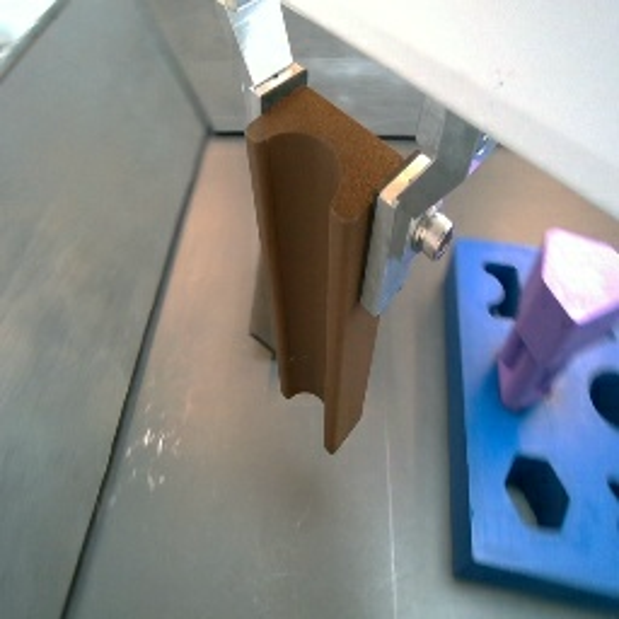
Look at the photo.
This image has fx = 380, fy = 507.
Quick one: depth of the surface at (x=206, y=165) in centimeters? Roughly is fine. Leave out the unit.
54
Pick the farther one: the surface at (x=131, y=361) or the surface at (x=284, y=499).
surface at (x=131, y=361)
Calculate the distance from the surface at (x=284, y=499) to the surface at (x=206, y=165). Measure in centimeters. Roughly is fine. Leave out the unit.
37
